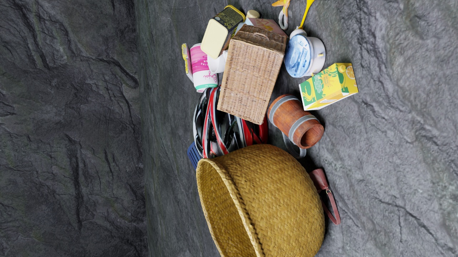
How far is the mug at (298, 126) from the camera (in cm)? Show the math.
Opposite edges: (272, 102), (313, 145)
Actual size ≈ 13.4 cm
Size in the image = sqrt((313 - 272)^2 + (145 - 102)^2) = 59 px
Focal length ≈ 330 px
Distance from the camera = focal length * actual size / size in the image = 330 * 13.4 / 59 = 74.9 cm
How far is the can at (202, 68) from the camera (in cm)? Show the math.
Opposite edges: (195, 44), (212, 87)
Actual size ≈ 16.9 cm
Size in the image = sqrt((212 - 195)^2 + (87 - 44)^2) = 46 px
Distance from the camera = focal length * actual size / size in the image = 330 * 16.9 / 46 = 121.2 cm
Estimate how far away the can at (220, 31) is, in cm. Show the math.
Opposite edges: (235, 7), (206, 54)
Actual size ≈ 16.7 cm
Size in the image = sqrt((235 - 206)^2 + (54 - 7)^2) = 55 px
Distance from the camera = focal length * actual size / size in the image = 330 * 16.7 / 55 = 100.2 cm
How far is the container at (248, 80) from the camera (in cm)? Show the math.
Opposite edges: (261, 28), (241, 118)
Actual size ≈ 21.2 cm
Size in the image = sqrt((261 - 241)^2 + (118 - 28)^2) = 92 px
Distance from the camera = focal length * actual size / size in the image = 330 * 21.2 / 92 = 76.0 cm
